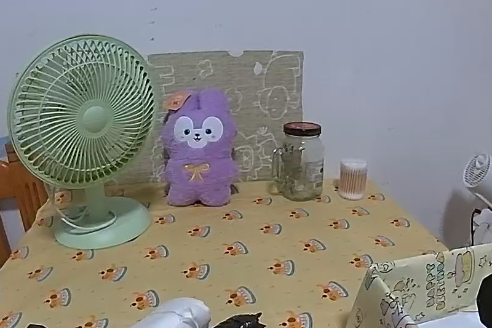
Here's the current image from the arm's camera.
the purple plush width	123 mm.
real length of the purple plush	217 mm.
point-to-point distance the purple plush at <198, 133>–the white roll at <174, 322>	417 mm.
